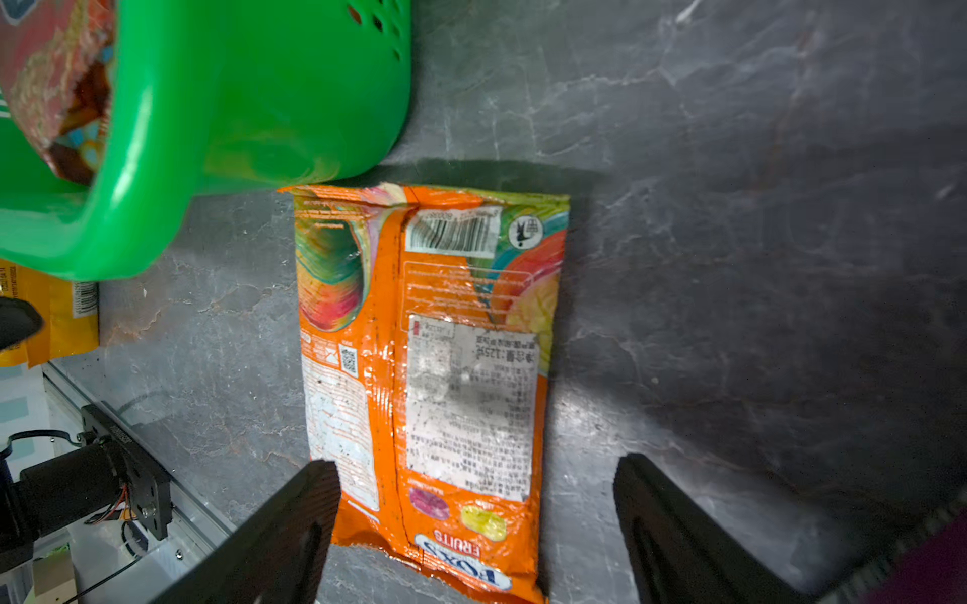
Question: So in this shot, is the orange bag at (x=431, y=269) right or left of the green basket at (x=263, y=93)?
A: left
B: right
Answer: B: right

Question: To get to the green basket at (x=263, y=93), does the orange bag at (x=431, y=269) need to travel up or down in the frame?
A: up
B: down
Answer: A: up

